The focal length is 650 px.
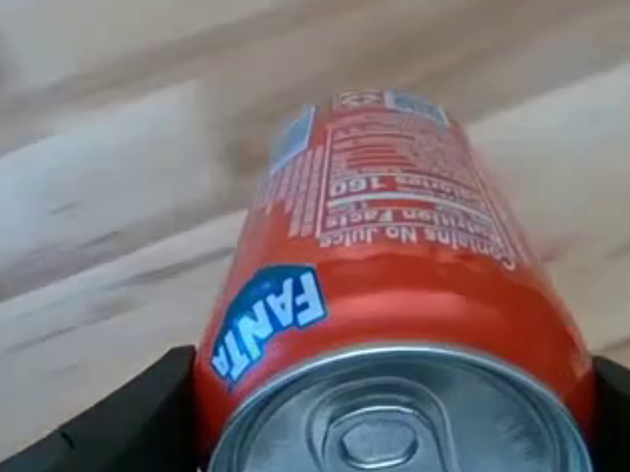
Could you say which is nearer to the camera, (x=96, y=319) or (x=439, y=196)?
(x=439, y=196)

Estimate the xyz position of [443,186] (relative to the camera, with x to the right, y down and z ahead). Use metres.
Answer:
(0.021, -0.008, 0.106)

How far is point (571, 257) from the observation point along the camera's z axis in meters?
0.216

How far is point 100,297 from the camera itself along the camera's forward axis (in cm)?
22.8

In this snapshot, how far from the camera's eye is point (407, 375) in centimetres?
8.0

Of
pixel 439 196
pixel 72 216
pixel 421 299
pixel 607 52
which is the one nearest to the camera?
pixel 421 299

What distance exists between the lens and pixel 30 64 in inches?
8.14

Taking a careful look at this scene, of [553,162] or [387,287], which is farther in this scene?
[553,162]

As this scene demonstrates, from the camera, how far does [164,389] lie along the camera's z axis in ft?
0.281

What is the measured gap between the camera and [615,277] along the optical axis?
0.217 meters

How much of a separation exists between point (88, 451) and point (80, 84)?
16.4 cm

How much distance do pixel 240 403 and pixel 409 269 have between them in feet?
0.091

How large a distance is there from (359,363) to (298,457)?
0.017 m

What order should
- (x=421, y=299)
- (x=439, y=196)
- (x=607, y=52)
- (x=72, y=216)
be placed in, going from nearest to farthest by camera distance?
(x=421, y=299), (x=439, y=196), (x=607, y=52), (x=72, y=216)

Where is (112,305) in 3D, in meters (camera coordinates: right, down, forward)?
(-0.071, 0.025, 0.228)

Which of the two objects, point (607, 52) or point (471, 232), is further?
point (607, 52)

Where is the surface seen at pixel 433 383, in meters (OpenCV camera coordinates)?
(0.015, 0.019, 0.081)

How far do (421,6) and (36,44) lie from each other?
0.119m

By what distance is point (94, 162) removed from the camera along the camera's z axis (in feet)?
0.703

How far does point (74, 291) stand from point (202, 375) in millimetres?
152

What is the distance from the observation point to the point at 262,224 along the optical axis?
108 mm

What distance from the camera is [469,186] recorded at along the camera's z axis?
0.111m

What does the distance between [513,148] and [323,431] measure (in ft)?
0.486
